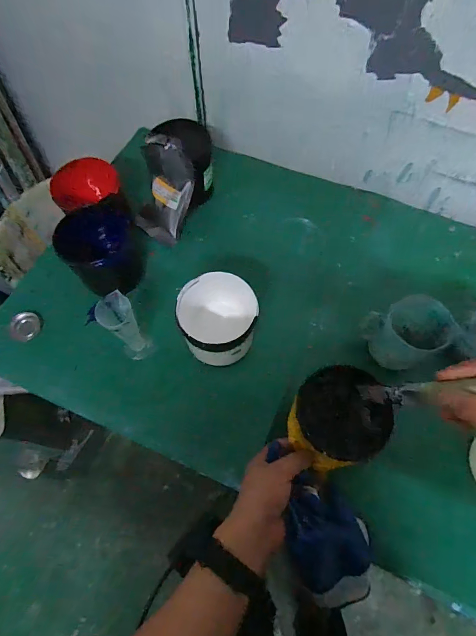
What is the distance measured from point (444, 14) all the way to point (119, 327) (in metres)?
0.657

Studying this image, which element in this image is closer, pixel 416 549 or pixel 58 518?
pixel 416 549

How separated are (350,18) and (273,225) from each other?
0.346 metres

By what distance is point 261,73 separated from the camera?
73.2cm

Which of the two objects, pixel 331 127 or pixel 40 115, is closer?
pixel 331 127

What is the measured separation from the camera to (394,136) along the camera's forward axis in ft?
2.280

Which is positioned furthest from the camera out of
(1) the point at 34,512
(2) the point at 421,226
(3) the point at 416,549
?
(1) the point at 34,512

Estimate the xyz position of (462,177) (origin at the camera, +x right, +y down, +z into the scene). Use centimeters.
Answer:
(43.6, -27.2, 68.5)

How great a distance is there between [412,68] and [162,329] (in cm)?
61.0

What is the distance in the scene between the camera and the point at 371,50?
23.32 inches

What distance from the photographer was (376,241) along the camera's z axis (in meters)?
0.714

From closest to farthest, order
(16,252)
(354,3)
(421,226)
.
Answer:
(354,3)
(421,226)
(16,252)

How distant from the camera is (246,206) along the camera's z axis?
0.745 meters

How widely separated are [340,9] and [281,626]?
0.858m

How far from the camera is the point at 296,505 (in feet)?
1.381

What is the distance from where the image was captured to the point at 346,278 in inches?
26.70

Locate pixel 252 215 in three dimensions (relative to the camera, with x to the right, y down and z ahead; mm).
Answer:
(30, -218, 739)

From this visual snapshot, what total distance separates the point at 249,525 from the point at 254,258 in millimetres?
474

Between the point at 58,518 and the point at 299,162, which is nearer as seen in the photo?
the point at 299,162

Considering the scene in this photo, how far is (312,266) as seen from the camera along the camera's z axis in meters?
0.698

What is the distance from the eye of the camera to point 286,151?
2.827 feet

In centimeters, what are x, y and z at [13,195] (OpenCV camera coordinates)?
(-79.6, -43.2, 121.8)

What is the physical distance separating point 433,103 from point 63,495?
4.673 ft
